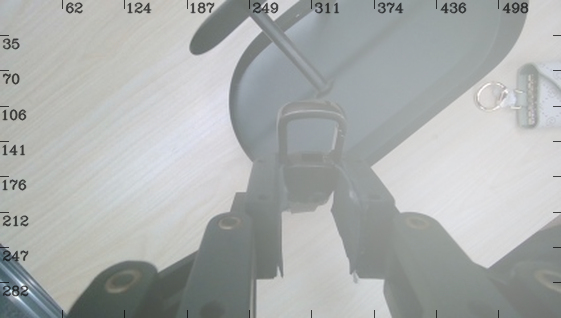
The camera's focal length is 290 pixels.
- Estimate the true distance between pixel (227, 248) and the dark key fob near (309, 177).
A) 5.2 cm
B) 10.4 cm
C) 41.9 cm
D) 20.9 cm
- A
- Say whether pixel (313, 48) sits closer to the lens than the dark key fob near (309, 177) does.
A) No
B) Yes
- A
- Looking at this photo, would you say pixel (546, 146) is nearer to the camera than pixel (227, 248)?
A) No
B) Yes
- A
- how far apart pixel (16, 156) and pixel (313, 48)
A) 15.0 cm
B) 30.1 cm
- B
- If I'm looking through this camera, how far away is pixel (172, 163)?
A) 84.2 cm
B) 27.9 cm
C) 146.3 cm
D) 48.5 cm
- B
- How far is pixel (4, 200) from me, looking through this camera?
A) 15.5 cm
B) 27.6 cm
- B
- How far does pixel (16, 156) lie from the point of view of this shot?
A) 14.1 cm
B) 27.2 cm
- B
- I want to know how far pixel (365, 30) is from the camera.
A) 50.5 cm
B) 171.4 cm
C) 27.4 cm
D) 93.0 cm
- C
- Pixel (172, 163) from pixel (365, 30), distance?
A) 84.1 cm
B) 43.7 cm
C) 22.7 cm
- C
